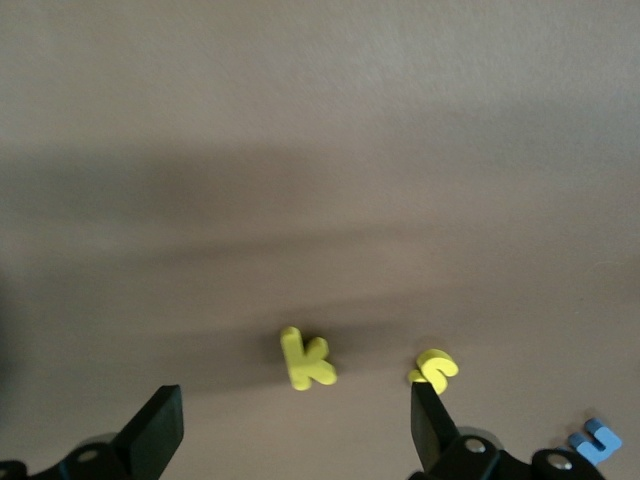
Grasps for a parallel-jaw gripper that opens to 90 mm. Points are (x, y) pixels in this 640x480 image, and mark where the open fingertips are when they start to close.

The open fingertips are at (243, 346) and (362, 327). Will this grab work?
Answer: Yes

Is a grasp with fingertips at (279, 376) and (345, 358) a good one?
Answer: Yes

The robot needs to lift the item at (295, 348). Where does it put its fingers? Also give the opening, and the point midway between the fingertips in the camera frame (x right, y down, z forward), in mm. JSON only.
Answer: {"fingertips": [[266, 366], [347, 342]], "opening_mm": 43, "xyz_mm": [-8, 56, 198]}

